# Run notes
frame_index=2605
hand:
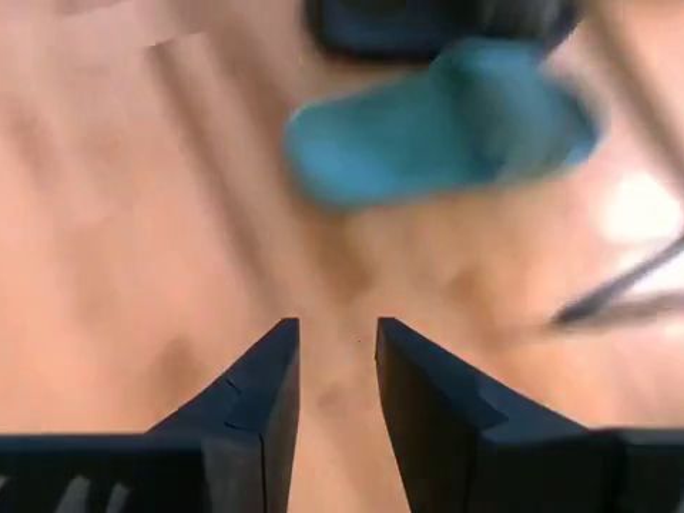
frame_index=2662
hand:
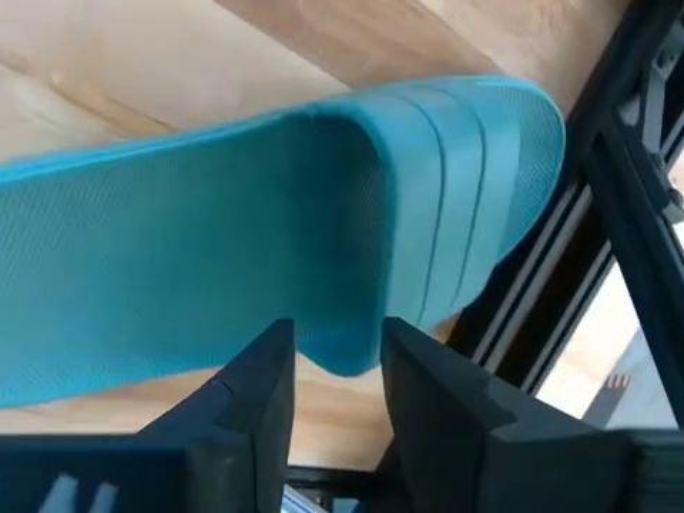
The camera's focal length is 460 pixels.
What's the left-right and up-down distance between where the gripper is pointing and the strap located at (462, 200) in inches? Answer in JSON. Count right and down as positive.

{"right_in": 1.6, "down_in": -0.8}

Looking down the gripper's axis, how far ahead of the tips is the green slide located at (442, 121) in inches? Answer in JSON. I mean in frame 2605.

{"value_in": 10.5}

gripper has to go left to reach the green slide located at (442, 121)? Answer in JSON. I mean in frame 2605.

{"value": false}

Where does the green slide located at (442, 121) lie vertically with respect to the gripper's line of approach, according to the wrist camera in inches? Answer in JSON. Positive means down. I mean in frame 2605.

{"down_in": -1.2}

